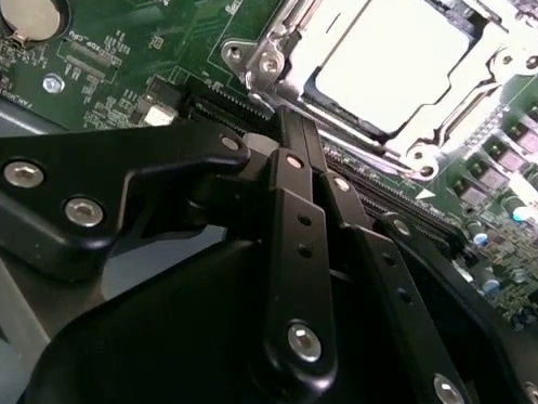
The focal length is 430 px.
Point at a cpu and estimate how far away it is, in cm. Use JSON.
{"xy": [390, 56], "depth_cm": 14.7}
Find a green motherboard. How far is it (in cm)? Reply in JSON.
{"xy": [130, 1], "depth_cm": 14.7}
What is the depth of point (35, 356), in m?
0.064
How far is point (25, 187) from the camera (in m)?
0.070
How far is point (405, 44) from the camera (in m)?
0.145
